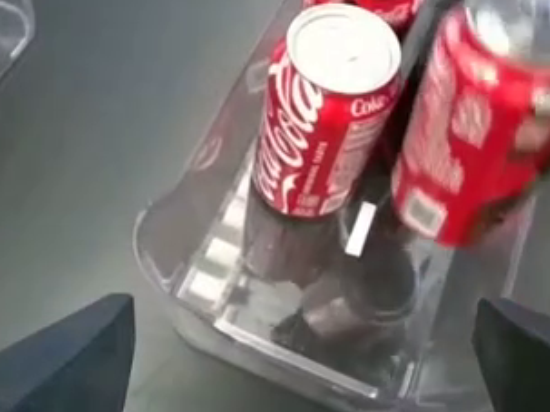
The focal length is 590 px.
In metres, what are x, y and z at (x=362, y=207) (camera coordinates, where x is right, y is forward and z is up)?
(0.057, 0.392, -0.001)

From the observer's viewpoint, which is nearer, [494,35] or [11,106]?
[494,35]

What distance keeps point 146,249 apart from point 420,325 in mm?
174

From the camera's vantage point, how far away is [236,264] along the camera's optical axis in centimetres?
36.3

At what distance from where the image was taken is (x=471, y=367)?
13.88 inches

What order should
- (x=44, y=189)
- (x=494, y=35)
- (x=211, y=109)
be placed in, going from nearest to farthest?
(x=494, y=35), (x=44, y=189), (x=211, y=109)

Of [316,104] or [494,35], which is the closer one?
[494,35]

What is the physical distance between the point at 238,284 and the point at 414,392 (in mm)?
121

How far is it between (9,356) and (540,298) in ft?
1.207

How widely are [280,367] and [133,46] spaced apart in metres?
0.252

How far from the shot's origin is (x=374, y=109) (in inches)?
11.16

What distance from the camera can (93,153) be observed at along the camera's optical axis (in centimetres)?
38.5

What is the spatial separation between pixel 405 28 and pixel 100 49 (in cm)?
22.2

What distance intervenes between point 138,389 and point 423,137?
0.664 feet

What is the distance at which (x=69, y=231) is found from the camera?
0.358 metres

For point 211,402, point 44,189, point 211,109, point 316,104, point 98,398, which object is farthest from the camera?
point 211,109

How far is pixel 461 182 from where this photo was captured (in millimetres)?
266

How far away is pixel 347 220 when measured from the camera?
38.6cm

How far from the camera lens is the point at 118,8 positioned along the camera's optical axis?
0.442m

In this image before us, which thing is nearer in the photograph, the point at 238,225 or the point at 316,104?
the point at 316,104

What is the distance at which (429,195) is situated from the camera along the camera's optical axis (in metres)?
0.285

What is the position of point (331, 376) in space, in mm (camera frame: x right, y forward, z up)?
(32, 339, -99)

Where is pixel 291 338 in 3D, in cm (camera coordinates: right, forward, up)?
(0.9, 34.6, -7.8)
